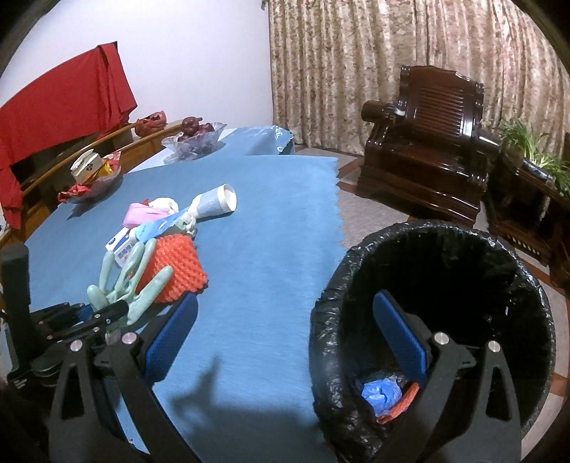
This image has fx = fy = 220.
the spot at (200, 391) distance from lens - 157 mm
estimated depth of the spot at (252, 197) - 433 mm
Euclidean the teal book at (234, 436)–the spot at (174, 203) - teal book not visible
